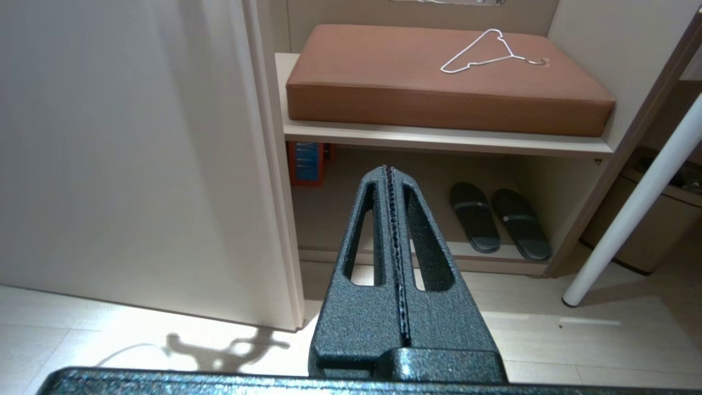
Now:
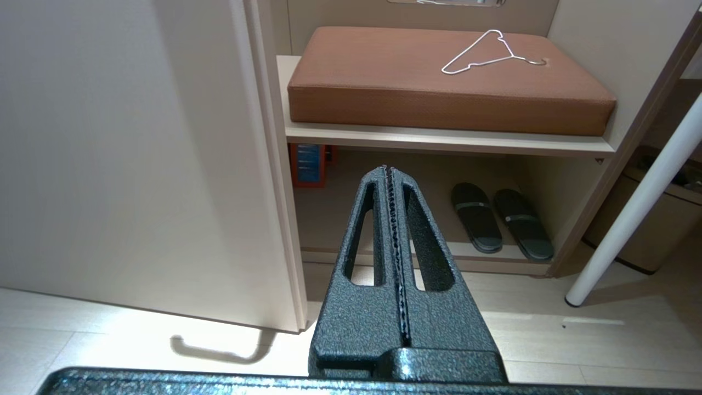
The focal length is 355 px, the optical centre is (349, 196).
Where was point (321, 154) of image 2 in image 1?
[319, 153]
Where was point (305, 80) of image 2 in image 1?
[304, 78]
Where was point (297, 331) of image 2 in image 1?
[294, 330]
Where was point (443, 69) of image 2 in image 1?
[442, 68]
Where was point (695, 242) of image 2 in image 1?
[691, 243]
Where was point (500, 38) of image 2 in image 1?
[500, 38]
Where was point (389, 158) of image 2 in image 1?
[387, 157]
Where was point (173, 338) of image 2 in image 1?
[169, 336]
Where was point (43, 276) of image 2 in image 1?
[38, 273]
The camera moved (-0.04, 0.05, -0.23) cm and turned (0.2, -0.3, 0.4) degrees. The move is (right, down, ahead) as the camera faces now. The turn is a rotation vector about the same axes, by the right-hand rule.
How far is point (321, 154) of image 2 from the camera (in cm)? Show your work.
In image 1: (319, 153)
Lens distortion: small
Without the rotation = (319, 153) rotated by (-0.2, 0.3, -0.4) degrees = (321, 154)
Parallax in x = 321 - 321 = 0 px, too small to triangulate
Depth ≈ 114.3 cm
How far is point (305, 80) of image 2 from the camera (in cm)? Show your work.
In image 1: (304, 78)
Lens distortion: small
Without the rotation = (304, 78) rotated by (-0.2, 0.3, -0.4) degrees = (305, 80)
Parallax in x = 305 - 305 = 0 px, too small to triangulate
Depth ≈ 74.9 cm
